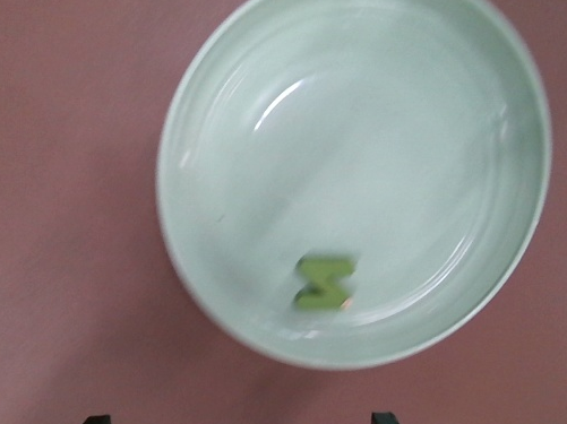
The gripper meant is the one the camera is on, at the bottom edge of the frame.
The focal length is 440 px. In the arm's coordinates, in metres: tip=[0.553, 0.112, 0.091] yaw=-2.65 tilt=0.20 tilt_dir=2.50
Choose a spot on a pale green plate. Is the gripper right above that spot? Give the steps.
Pale green plate: pixel (364, 124)
Going straight down, the gripper lands at: (237, 337)
Gap right in the image ~ 0.071 m
Gap up in the image ~ 0.107 m
Image right, in the arm's axes = (cos(yaw), sin(yaw)) = (cos(-2.65), sin(-2.65)) = (-0.882, -0.472)
Image up, in the arm's axes = (-sin(yaw), cos(yaw)) = (0.472, -0.882)
Move = gap right * image right + gap up * image up = 0.071 * (-0.882, -0.472) + 0.107 * (0.472, -0.882) = (-0.012, -0.128) m
Target = tip + move = (0.553, 0.112) + (-0.012, -0.128) = (0.541, -0.016) m
Length of the move = sqrt((-0.012)**2 + (-0.128)**2) = 0.129 m
Lined up (within 0.02 m)? 0.129 >= 0.02, so no
